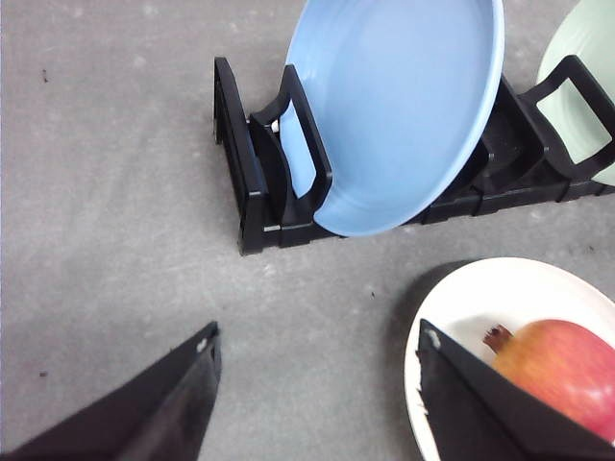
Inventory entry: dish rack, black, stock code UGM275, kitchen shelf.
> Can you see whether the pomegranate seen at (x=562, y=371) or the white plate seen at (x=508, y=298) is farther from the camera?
white plate
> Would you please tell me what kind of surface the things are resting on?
They are on a grey, speckled surface.
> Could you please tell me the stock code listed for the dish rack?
The stock code listed is UGM275.
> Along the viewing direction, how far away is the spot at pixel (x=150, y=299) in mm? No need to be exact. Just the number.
296
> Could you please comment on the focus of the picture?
Mostly sharp, with blurry gripper fingers.
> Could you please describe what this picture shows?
A black rack holds a blue plate and a pale green plate, with a red pomegranate on a white dish nearby and two dark gripper fingers at the bottom edge.
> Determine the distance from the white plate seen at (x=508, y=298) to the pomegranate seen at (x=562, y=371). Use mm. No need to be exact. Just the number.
106
